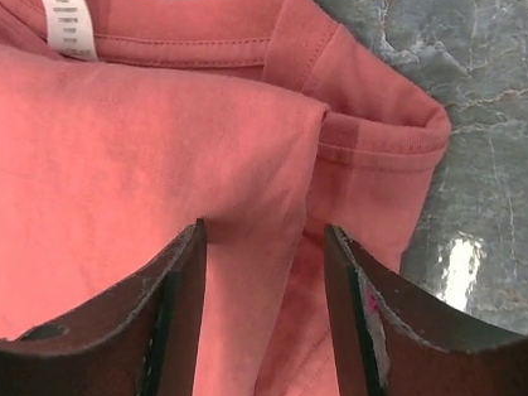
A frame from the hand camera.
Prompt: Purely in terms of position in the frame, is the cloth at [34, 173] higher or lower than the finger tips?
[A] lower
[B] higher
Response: [B]

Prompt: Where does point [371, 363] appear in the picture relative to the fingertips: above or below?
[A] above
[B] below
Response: [B]

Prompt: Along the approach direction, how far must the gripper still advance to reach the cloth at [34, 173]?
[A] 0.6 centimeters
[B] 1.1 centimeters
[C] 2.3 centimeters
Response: [C]

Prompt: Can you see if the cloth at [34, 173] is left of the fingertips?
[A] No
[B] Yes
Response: [B]

